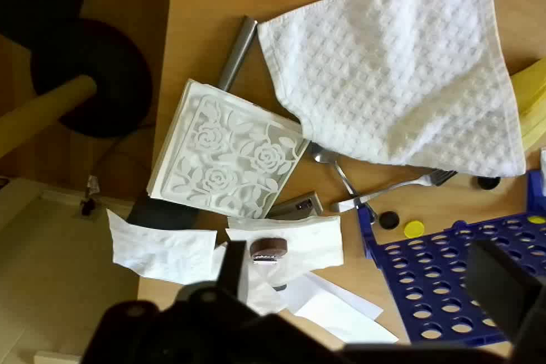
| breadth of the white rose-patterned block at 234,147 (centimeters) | 17 |
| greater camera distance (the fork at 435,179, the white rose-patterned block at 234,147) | fork |
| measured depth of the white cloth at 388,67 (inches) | 21 |
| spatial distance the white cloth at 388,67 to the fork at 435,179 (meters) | 0.19 |
